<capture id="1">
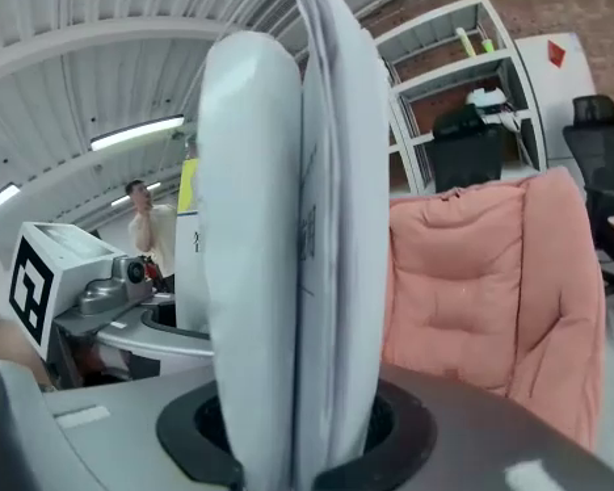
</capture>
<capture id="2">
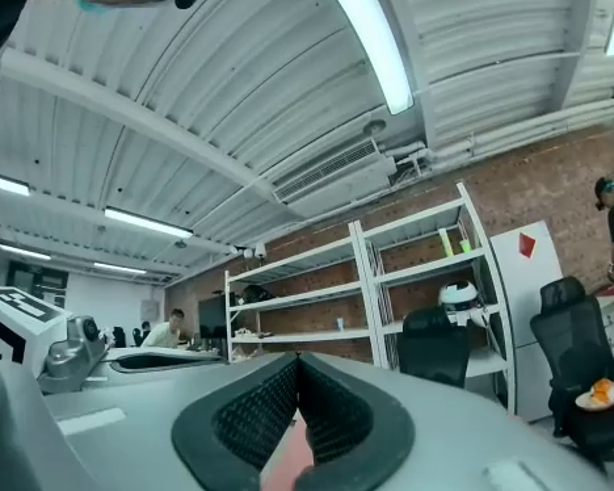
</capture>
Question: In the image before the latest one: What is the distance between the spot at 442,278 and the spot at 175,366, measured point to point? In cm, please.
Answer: about 59.9 cm

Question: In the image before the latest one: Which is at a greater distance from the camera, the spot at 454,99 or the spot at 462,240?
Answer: the spot at 454,99

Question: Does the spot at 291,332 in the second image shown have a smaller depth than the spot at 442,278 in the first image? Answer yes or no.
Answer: no

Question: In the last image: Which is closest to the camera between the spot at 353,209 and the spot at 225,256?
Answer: the spot at 353,209

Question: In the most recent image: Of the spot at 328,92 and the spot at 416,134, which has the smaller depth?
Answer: the spot at 328,92

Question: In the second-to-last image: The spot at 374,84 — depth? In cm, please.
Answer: about 6.0 cm

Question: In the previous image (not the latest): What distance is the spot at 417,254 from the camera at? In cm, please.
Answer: about 51.6 cm

